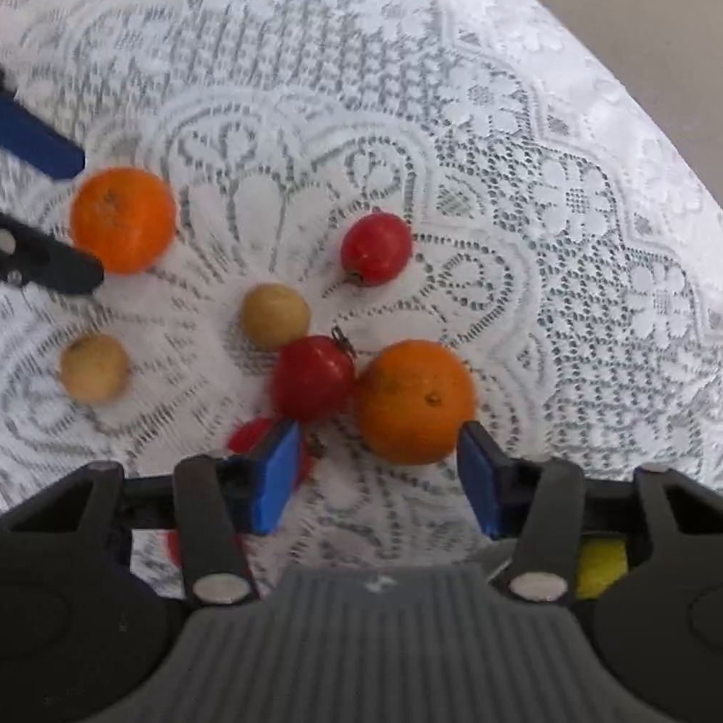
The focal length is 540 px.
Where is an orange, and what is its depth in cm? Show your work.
Pixel: (414, 393)
Edges: (415, 339), (415, 464)
Size in the image = 464 - 339 = 125 px
Actual size ≈ 4.6 cm
Depth = focal length × actual size / size in the image = 540 × 4.6 / 125 = 19.9 cm
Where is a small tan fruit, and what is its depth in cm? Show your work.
Pixel: (274, 315)
Edges: (243, 330), (303, 299)
Size in the image = √((303 - 243)² + (330 - 299)²) = 68 px
Actual size ≈ 2.6 cm
Depth = focal length × actual size / size in the image = 540 × 2.6 / 68 = 20.6 cm
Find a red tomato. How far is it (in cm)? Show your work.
Pixel: (378, 244)
Edges: (359, 282), (393, 214)
Size in the image = √((393 - 359)² + (282 - 214)²) = 76 px
Actual size ≈ 3.1 cm
Depth = focal length × actual size / size in the image = 540 × 3.1 / 76 = 22.0 cm
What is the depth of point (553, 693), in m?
0.04
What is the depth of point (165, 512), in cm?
9.2
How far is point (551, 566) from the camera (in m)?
0.06
